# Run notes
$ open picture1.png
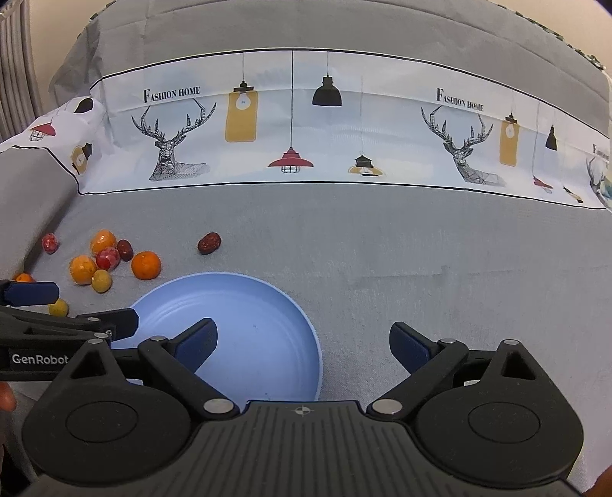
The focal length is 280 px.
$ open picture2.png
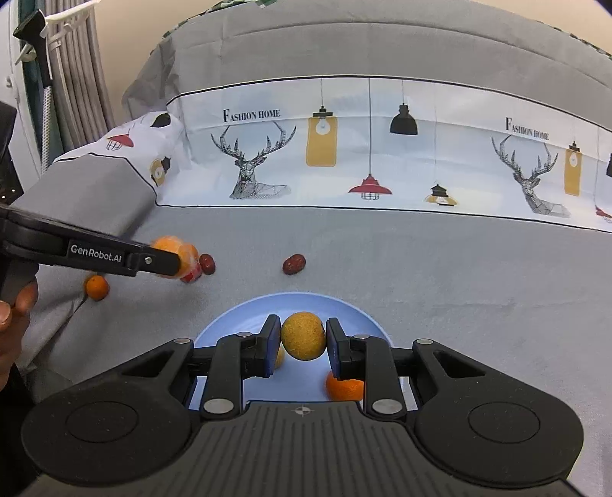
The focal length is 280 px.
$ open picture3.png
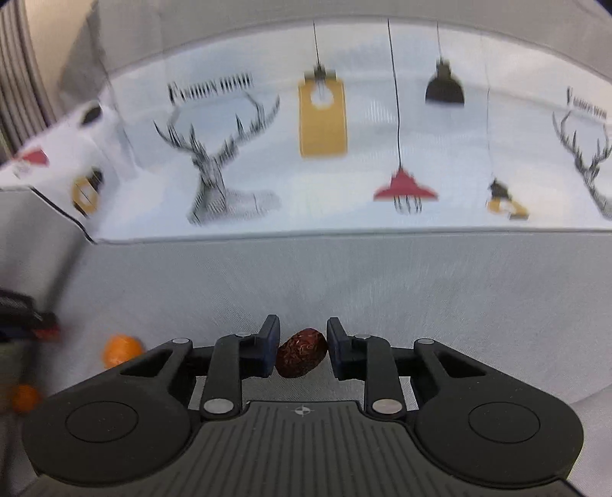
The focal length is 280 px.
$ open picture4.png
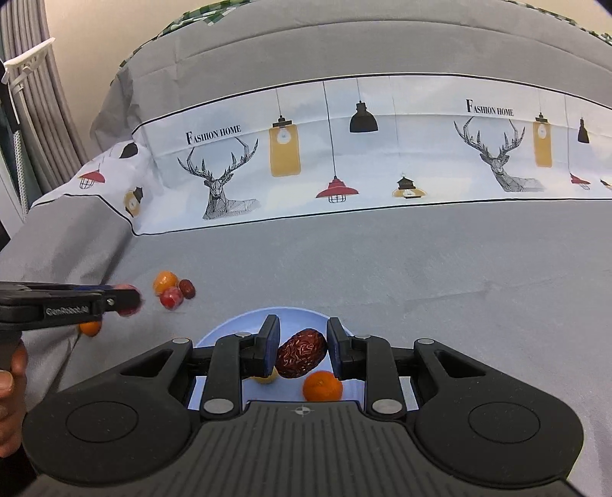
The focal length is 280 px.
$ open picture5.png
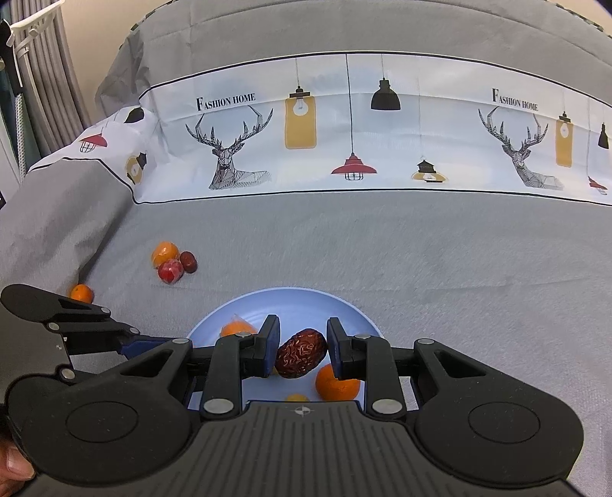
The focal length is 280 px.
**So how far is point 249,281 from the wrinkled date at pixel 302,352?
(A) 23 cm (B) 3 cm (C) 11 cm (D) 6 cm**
A

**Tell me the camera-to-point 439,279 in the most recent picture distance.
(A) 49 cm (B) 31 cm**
B

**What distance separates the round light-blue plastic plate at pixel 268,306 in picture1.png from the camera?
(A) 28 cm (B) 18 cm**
A

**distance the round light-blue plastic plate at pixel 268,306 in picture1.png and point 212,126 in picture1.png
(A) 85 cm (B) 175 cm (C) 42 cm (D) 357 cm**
C

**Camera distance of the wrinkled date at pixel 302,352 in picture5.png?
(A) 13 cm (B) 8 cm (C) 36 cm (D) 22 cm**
A

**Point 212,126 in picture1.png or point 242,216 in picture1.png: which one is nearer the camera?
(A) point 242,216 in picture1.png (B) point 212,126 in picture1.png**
A

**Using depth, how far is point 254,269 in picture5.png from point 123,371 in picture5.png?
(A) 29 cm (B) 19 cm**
A

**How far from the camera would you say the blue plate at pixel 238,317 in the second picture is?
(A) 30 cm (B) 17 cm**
A

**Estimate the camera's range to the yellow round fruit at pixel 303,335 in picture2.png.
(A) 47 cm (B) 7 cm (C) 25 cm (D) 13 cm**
D

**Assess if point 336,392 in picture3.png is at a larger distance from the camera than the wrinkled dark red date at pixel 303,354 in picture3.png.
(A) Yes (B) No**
A

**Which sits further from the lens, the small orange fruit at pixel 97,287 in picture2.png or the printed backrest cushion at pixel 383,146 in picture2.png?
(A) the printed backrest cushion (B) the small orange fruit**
A

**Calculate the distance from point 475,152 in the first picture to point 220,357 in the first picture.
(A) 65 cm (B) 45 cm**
A

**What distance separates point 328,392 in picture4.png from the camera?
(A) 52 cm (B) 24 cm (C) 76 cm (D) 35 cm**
B

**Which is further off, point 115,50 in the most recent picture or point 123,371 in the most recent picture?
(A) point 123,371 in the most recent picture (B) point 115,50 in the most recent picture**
B

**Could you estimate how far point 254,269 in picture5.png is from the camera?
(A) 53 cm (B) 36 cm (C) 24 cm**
B

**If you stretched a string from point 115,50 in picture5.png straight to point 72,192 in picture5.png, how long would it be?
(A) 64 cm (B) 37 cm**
A

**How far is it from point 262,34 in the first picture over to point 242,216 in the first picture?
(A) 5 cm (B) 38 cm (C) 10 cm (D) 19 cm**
B

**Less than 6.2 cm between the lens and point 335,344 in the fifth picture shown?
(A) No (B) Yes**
A

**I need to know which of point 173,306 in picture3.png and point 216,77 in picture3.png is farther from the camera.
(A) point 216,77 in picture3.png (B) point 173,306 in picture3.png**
A

